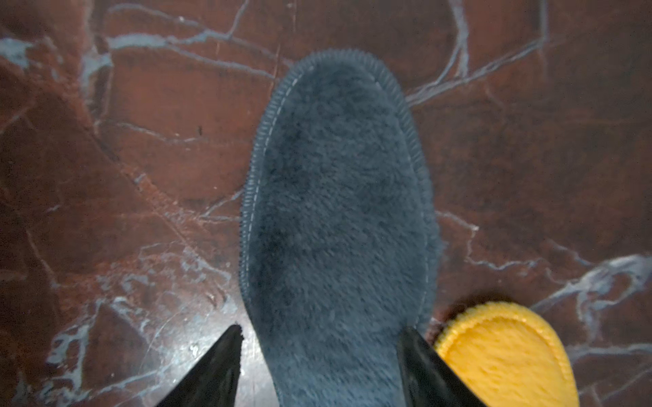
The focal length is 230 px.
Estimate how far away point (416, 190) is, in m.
0.093
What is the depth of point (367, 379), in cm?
10.0
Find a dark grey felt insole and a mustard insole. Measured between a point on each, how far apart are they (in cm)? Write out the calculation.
Dark grey felt insole: at (338, 197), depth ≈ 9.4 cm
Mustard insole: at (505, 351), depth ≈ 10.1 cm
Difference in the image plane ≈ 9.8 cm
Depth difference = 10.1 - 9.4 = 0.7 cm
Total distance = √(difference in the image plane² + depth difference²) = √(9.8² + 0.7²) = 9.8 cm
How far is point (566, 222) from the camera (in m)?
0.098
